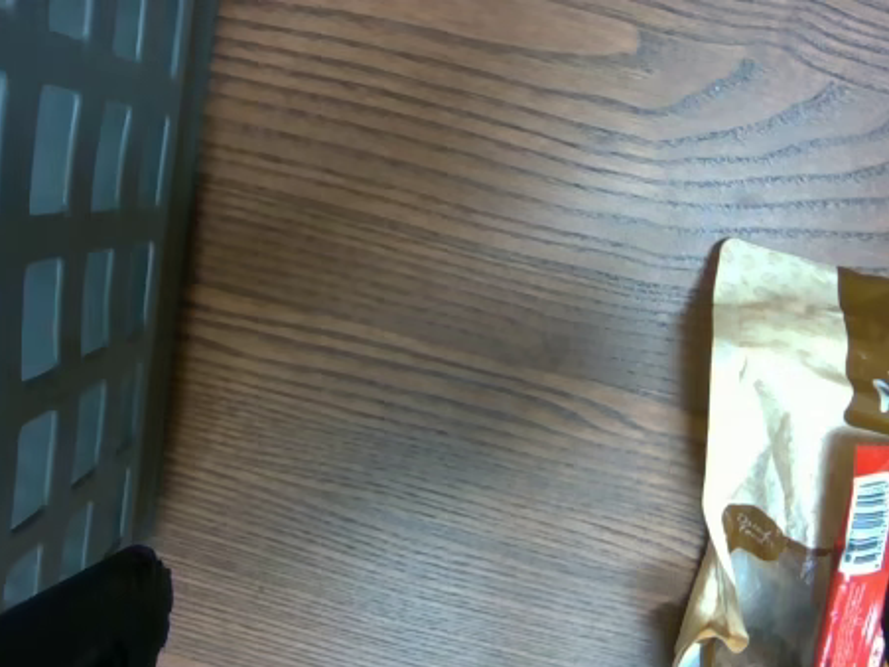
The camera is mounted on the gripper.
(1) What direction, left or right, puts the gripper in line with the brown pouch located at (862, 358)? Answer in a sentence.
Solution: Compared with the jaws, the brown pouch located at (862, 358) is off to the right.
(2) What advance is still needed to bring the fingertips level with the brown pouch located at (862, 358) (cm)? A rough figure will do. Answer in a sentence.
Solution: Moving straight along its axis, the tool tip reaches the level of the brown pouch located at (862, 358) after 12 centimeters.
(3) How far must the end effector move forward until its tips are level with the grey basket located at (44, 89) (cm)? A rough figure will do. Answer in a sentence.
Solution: The remaining forward travel before the fingers are even with the grey basket located at (44, 89) is 8 centimeters.
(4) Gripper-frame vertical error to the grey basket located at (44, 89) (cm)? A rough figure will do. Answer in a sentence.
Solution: The gripper's vertical error to the grey basket located at (44, 89), expressed in its own frame, is 6 centimeters up.
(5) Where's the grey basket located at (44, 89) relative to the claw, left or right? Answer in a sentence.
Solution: To grasp the grey basket located at (44, 89), the jaws have to slide left.
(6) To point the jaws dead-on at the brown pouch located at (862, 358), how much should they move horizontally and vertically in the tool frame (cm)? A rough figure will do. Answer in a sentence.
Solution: The in-plane displacement from the gripper axis to the brown pouch located at (862, 358) amounts to 12 centimeters right and 2 centimeters down.
